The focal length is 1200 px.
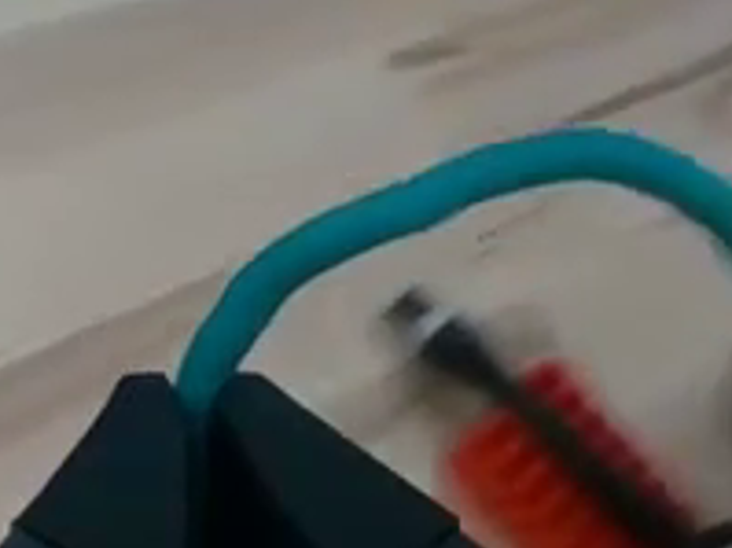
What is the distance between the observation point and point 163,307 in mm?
301

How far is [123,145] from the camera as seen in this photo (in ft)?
1.048

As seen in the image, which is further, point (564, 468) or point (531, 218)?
point (531, 218)

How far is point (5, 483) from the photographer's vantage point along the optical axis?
0.835 ft

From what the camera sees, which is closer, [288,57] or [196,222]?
[196,222]

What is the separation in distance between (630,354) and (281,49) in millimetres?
138

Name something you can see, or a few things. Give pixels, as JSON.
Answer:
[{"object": "green cord", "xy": [494, 174]}]

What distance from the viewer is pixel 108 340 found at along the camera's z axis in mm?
287

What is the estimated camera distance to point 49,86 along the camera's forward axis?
316 mm

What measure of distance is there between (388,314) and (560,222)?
83 mm

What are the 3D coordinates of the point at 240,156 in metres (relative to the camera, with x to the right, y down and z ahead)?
(-0.036, -0.034, 0.341)

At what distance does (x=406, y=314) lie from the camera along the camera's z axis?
1.081ft

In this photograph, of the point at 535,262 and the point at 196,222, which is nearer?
the point at 196,222

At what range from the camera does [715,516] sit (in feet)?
1.201

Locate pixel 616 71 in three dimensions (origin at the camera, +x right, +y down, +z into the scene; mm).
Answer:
(85, -73, 456)

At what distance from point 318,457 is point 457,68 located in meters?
0.337

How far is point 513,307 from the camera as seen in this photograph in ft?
1.204

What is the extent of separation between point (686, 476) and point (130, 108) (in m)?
0.187
